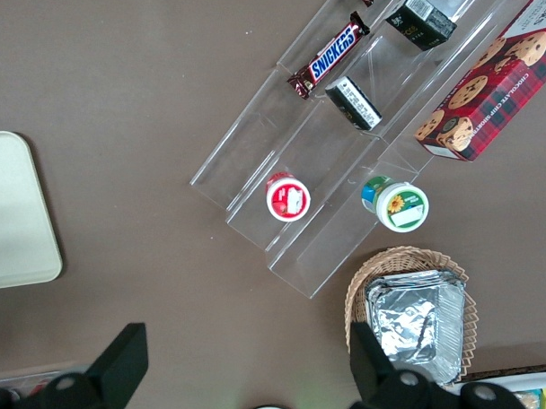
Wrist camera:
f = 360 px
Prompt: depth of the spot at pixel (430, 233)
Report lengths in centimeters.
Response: About 63.9cm.

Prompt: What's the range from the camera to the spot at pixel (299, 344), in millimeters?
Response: About 674mm.

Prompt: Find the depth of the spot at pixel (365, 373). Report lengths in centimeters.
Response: About 11.9cm.

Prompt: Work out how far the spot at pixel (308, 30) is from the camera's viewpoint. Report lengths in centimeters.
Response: About 54.7cm.

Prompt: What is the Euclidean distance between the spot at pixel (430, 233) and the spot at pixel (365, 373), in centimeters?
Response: About 57.8cm.

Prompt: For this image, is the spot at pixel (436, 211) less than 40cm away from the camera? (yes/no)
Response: No.

